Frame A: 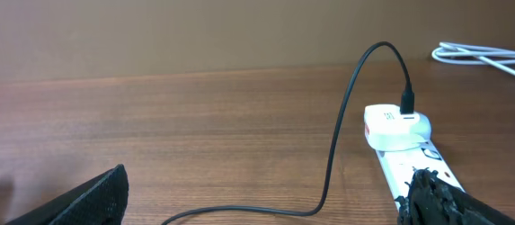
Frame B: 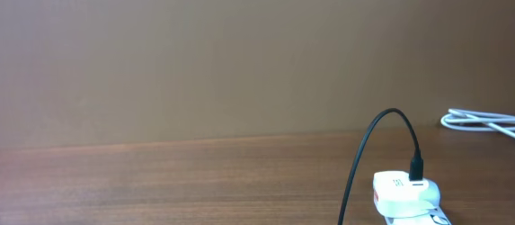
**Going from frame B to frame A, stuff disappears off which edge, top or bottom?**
top

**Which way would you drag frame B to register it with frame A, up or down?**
up

